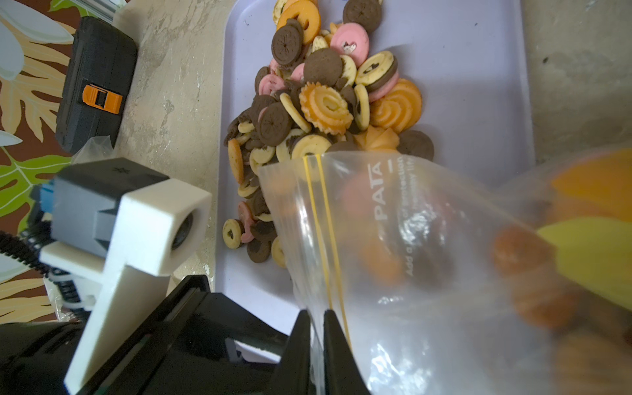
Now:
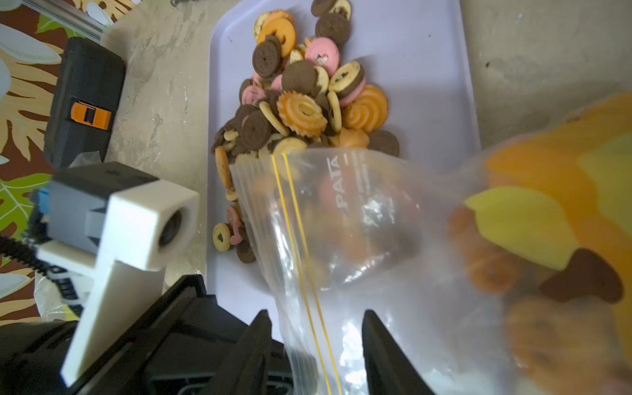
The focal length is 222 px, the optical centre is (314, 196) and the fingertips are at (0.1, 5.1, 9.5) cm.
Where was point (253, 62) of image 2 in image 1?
[272, 49]
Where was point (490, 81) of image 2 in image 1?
[548, 79]
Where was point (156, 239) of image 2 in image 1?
[170, 244]
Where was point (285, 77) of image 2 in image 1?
[308, 67]
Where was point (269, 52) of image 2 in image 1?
[290, 37]
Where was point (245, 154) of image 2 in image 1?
[261, 150]
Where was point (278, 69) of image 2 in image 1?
[299, 57]
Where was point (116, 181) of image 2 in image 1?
[126, 180]
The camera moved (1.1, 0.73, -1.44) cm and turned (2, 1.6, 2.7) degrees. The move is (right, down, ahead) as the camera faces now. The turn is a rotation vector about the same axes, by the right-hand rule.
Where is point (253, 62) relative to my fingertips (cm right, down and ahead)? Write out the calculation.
Same point in image 1: (272, 49)
Lens distortion: small
With the camera's turn undone = (272, 49) rotated by (-2, -1.6, -2.7) degrees = (260, 61)
Parallax in x = 260 - 253 = 7 px, too small to triangulate
Depth by eye ≈ 21.9 cm
Right of the camera ≈ -6.0 cm
Down from the camera ≈ -12.4 cm
Offset = (right, down, depth) - fingertips = (-6.0, -12.4, 21.9) - (0.1, 5.1, 9.5) = (-6.1, -17.5, 12.4) cm
Between the fingers? no
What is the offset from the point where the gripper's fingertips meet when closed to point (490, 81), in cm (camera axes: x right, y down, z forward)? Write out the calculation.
Same point in image 1: (548, 79)
Lens distortion: small
With the camera's turn undone = (548, 79) rotated by (-2, -1.6, -2.7) degrees = (526, 82)
Parallax in x = 526 - 490 = 36 px
Pixels from centre = 526 - 314 = 212 px
Depth = (focal length · move right - pixels from centre · move ahead) / parallax = (222 · 1.1 - 212 · (-1.44)) / 36 = (244.2 - (-305.28)) / 36 = 549.48 / 36 = 15.3 cm
Right of the camera ≈ 12.2 cm
Down from the camera ≈ -7.4 cm
Offset = (right, down, depth) - fingertips = (12.2, -7.4, 15.3) - (0.1, 5.1, 9.5) = (12.1, -12.5, 5.8) cm
Between the fingers? no
